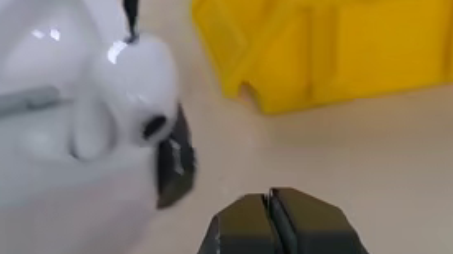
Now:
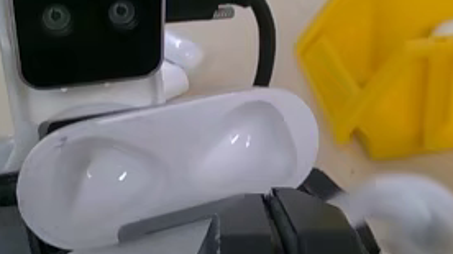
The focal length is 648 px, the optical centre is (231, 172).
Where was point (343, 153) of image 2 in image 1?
[234, 107]
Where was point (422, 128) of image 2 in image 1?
[310, 79]
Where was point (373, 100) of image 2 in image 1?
[259, 51]
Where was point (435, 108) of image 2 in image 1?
[322, 59]
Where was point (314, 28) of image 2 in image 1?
out of view
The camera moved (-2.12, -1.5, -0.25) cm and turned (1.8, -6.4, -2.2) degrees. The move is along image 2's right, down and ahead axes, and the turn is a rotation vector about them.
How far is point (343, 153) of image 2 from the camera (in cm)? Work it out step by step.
Match in image 1: (234, 107)
Lens distortion: small
Corrected for the turn = (234, 107) rotated by (-1.8, 6.4, 2.2) degrees = (309, 129)
Parallax in x = 309 - 343 = -34 px
Pixels from centre = 309 - 231 = 78 px
Depth = (focal length * move right - pixels from centre * move ahead) / parallax = (648 * (-2.12) - 78 * (-0.25)) / (-34) = (-1373.76 - (-19.5)) / (-34) = -1354.26 / (-34) = 39.8 cm
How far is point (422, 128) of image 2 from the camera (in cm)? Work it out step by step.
Match in image 1: (310, 79)
Lens distortion: small
Corrected for the turn = (310, 79) rotated by (-1.8, 6.4, 2.2) degrees = (388, 103)
Parallax in x = 388 - 422 = -34 px
Pixels from centre = 388 - 231 = 157 px
Depth = (focal length * move right - pixels from centre * move ahead) / parallax = (648 * (-2.12) - 157 * (-0.25)) / (-34) = (-1373.76 - (-39.25)) / (-34) = -1334.51 / (-34) = 39.3 cm
